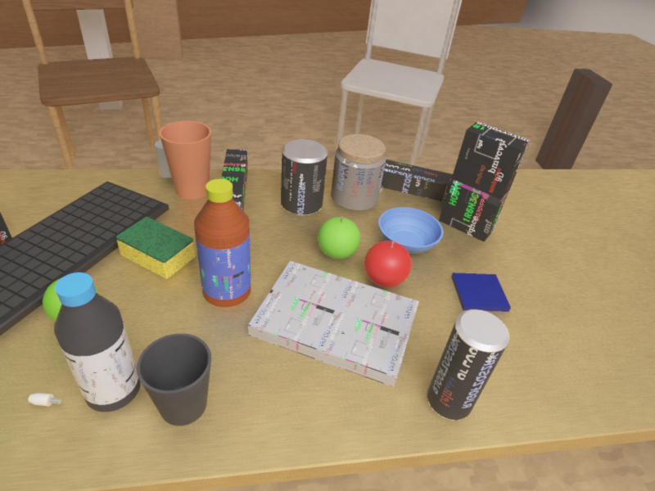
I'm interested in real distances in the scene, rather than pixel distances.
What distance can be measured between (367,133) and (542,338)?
7.524 ft

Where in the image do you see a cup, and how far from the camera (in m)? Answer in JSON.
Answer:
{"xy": [177, 371], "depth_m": 0.508}

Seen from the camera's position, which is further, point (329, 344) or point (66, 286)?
point (329, 344)

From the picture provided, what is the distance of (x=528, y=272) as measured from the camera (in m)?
0.730

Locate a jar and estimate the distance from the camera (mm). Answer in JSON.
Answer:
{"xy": [358, 172], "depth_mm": 760}

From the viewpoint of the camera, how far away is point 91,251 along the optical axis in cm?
65.5

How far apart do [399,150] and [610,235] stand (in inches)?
74.94

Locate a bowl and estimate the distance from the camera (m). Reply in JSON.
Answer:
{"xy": [410, 229], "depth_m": 0.779}

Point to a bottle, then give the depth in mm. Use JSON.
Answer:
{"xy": [95, 344], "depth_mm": 427}

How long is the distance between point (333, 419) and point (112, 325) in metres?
0.252

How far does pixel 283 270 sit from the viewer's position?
0.685 meters

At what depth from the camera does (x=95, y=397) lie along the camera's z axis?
47.5 cm

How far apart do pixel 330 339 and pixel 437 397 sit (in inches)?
5.59

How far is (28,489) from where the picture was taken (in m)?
0.430

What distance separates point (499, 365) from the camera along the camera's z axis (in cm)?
58.7

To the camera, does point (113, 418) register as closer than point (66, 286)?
No

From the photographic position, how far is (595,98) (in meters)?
2.259

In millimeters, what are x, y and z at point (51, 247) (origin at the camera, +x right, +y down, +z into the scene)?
(-390, 3, 655)

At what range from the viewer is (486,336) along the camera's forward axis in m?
0.446

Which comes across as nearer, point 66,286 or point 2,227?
point 66,286

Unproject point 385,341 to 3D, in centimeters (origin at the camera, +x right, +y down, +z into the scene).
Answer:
(7.2, 12.0, 57.4)
